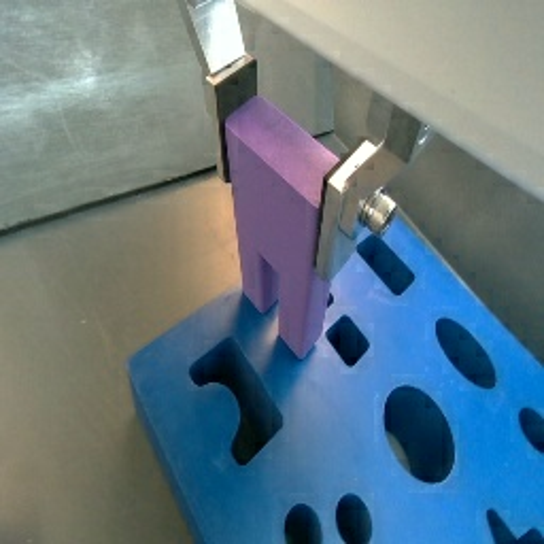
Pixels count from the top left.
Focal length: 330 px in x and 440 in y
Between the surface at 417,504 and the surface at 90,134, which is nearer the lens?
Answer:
surface at 417,504
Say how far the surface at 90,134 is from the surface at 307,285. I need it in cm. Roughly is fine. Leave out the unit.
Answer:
24
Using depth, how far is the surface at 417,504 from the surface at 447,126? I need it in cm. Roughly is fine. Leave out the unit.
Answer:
16
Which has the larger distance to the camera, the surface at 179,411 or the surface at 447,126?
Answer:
surface at 179,411
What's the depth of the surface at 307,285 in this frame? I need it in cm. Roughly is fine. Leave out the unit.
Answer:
14
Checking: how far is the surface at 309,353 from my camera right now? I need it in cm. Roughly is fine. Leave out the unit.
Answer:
20
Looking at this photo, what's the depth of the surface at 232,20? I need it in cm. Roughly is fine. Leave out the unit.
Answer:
12
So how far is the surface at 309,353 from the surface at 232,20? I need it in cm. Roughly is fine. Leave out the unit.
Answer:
14
